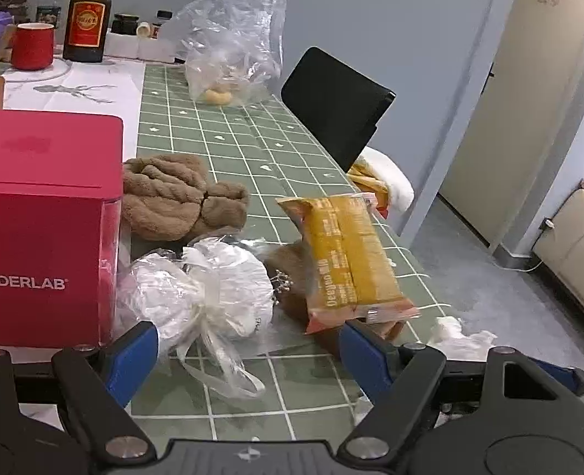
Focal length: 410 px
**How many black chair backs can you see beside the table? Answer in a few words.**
Just one.

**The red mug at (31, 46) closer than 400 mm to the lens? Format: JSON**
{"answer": false}

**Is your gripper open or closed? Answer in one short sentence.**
My gripper is open, with its blue fingers apart.

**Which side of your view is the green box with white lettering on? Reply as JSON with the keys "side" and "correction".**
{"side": "left", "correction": "The box with white lettering is red, not green."}

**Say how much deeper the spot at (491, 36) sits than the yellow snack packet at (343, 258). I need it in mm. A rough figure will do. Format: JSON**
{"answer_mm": 984}

